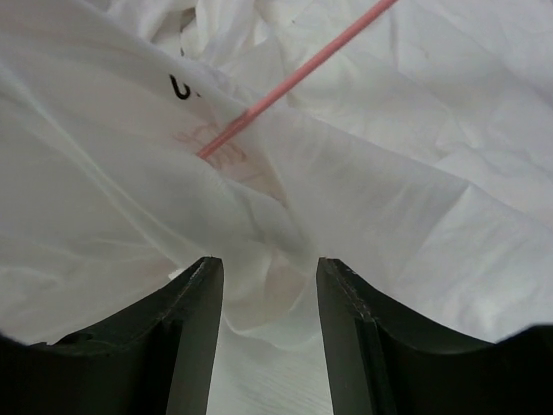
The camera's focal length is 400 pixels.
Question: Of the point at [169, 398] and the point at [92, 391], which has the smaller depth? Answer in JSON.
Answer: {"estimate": "point at [92, 391]"}

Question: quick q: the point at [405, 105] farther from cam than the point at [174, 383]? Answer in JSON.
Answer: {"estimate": true}

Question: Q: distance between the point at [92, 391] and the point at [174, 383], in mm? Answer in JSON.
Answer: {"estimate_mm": 37}

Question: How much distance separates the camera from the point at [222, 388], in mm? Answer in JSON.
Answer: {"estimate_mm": 383}

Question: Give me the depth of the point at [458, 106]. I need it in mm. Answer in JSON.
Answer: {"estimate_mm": 326}

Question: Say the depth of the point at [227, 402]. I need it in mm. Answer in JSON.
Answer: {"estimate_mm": 378}

